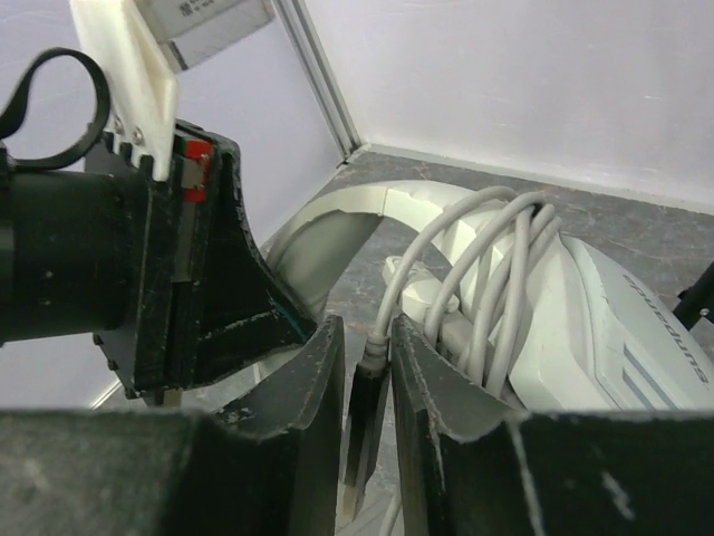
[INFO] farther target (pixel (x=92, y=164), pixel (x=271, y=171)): pixel (x=271, y=171)
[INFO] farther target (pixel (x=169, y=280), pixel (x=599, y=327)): pixel (x=169, y=280)
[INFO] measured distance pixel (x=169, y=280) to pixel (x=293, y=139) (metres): 0.65
